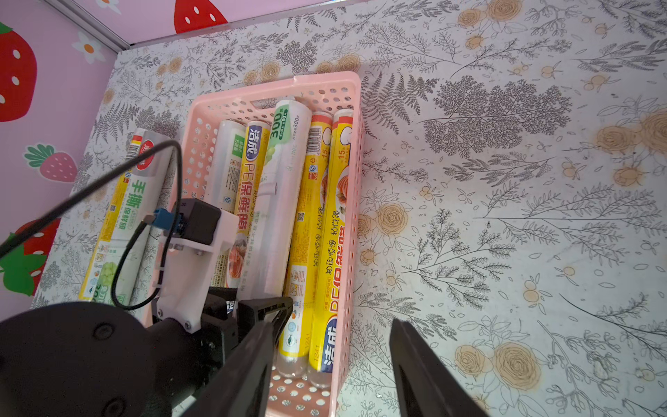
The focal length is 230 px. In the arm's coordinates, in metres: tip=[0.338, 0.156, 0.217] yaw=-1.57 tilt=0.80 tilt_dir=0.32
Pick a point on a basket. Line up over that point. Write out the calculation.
Basket: at (330, 93)
Going straight down, the gripper lands at: (382, 299)
Offset right in the picture ≈ -0.044 m
Offset up in the picture ≈ 0.229 m
Picture right, in the arm's axes = (cos(yaw), sin(yaw)) = (cos(-1.57), sin(-1.57)) = (0.001, -1.000)
Picture up, in the arm's axes = (-sin(yaw), cos(yaw)) = (1.000, 0.001)
Move = offset right × picture right + offset up × picture up = -0.044 × (0.001, -1.000) + 0.229 × (1.000, 0.001) = (0.229, 0.044) m
New position = tip + move = (0.338, 0.156) + (0.229, 0.044) = (0.567, 0.200) m
Distance to move = √(0.229² + 0.044²) = 0.233 m
Lined up already (within 0.02 m)? 0.233 ≥ 0.02, so no
